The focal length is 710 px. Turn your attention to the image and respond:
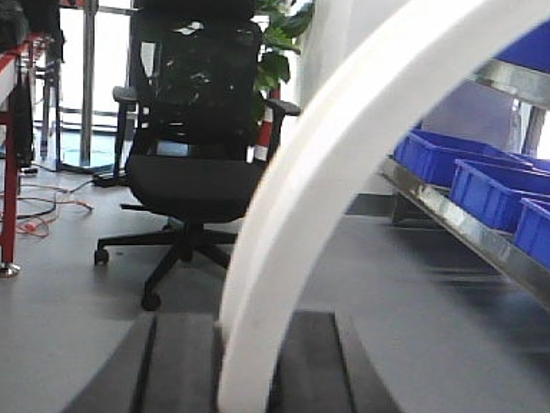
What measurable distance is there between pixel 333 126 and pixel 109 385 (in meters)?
0.041

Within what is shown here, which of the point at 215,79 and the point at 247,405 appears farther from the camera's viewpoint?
the point at 215,79

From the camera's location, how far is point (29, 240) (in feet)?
9.142

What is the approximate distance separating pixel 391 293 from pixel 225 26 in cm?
121.5

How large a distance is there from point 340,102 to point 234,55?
2591 millimetres

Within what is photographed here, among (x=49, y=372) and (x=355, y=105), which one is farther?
(x=49, y=372)

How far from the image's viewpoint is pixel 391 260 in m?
3.131

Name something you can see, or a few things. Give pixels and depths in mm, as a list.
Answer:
- white curved PVC pipe [390, 89]: 78 mm

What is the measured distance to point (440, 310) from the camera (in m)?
2.761

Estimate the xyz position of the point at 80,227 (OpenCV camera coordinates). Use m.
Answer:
(-0.830, 0.090, 2.980)

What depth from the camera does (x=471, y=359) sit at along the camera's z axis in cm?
244.7

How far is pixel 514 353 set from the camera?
2.544 m

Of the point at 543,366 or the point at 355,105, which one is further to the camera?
the point at 543,366

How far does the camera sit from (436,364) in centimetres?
238.0

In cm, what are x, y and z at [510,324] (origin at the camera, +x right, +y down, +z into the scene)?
(86.9, 43.5, 273.9)

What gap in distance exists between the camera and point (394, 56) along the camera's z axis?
0.265 ft

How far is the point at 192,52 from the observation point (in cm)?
257.8

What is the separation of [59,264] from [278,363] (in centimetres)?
267.1
